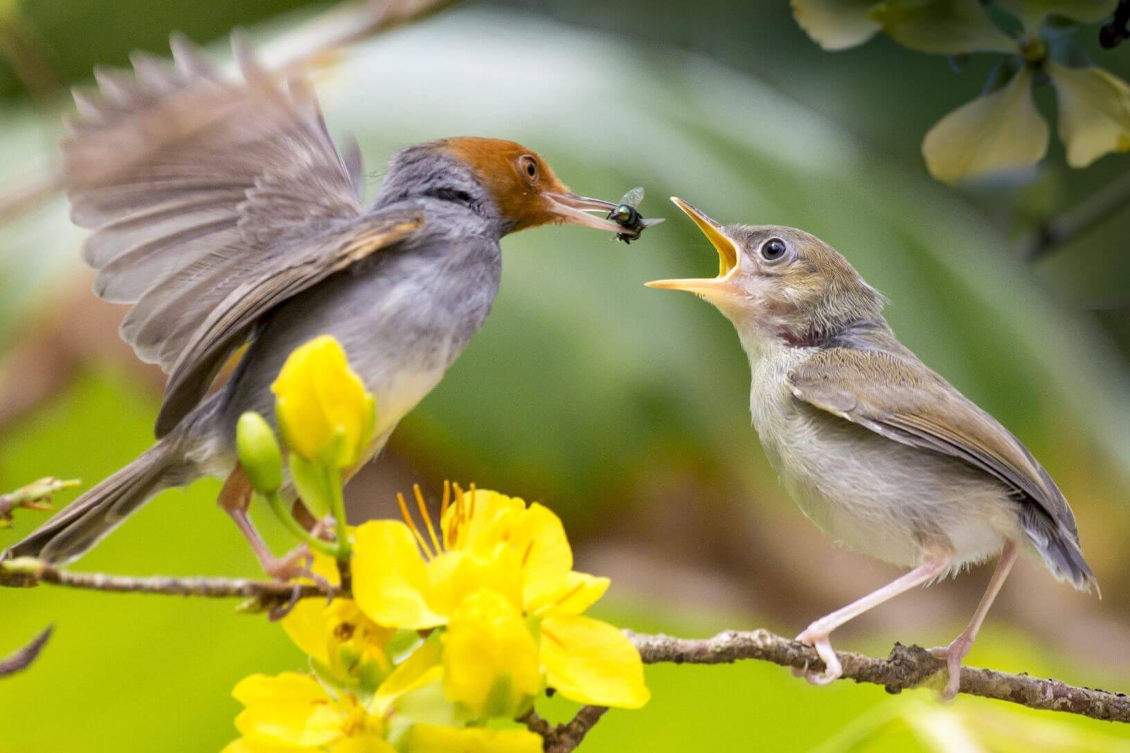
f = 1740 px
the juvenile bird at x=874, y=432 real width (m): 0.034
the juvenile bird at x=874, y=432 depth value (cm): 31.6
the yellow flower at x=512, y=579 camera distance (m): 0.232
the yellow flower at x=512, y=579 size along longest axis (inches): 1.8
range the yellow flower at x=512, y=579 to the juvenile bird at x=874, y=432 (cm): 10.7
